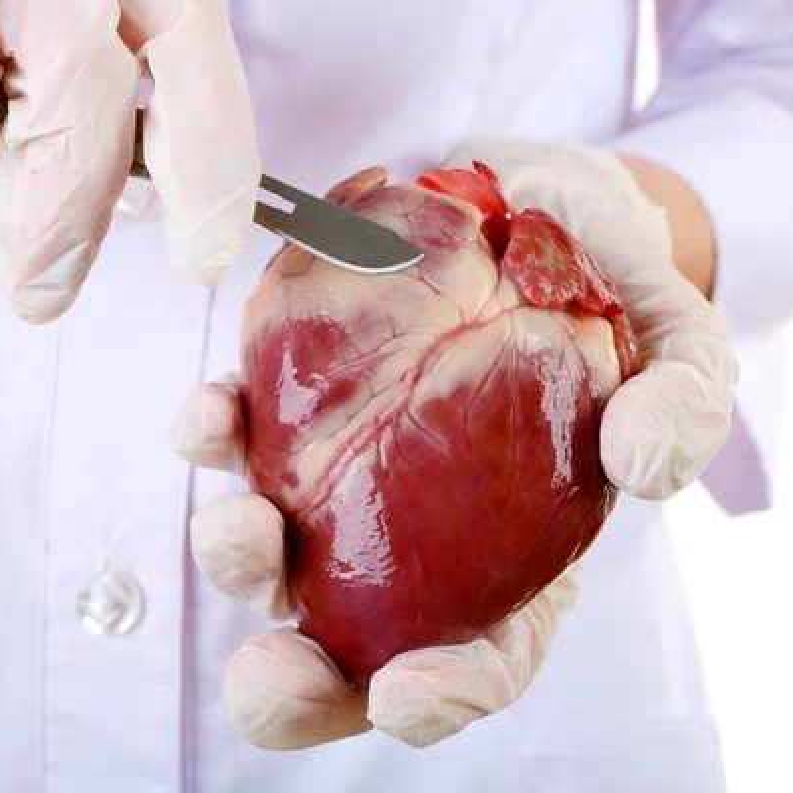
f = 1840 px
> Relative to the camera, is the white latex glove at (x=629, y=449) farther off than the white coat button at (x=112, y=603)?
No
> Which is farther out, the spot at pixel (x=345, y=264) or the spot at pixel (x=56, y=645)?
spot at pixel (x=56, y=645)
> How far into the scene is the spot at pixel (x=254, y=365), counting from the camera in millimeters? Number only.
382
> Camera distance of the spot at pixel (x=211, y=437) in millimeters? Number only.
380
> How far apart are the white latex glove at (x=629, y=449) and the white coat button at (x=112, y=603) in real space, point to point in millimeters? Number only.
151
